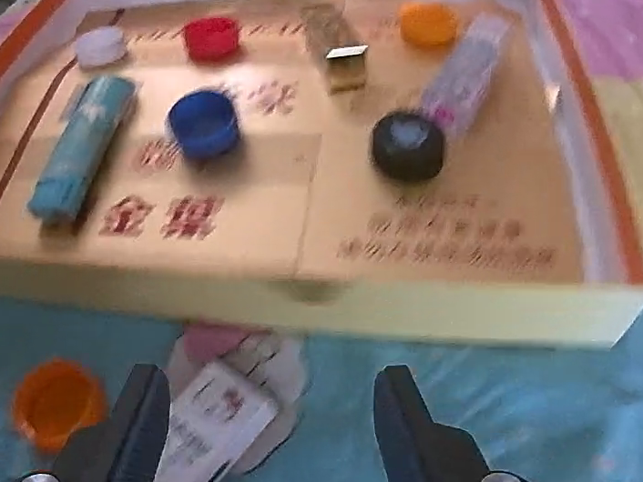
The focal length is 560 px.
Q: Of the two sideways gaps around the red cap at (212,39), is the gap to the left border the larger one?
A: No
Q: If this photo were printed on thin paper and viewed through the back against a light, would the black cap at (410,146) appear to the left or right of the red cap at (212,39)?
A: Left
